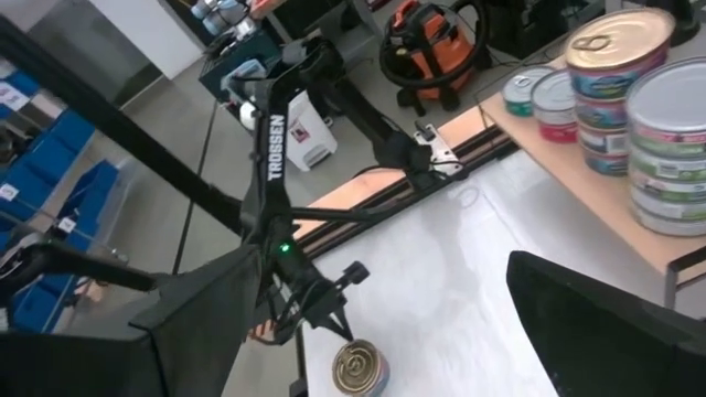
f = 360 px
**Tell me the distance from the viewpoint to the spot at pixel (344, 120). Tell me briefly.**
2.90m from the camera.

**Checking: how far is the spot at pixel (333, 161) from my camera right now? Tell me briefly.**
Somewhere near 2.64m.

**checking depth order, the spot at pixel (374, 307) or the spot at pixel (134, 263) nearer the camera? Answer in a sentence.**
It looks like the spot at pixel (374, 307) is nearer.

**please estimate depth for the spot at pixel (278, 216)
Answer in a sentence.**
That's 0.53m.

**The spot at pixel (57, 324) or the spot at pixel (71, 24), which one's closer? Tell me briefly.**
The spot at pixel (57, 324), it seems.

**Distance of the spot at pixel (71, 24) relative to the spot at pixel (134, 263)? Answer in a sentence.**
It's about 3.30m.

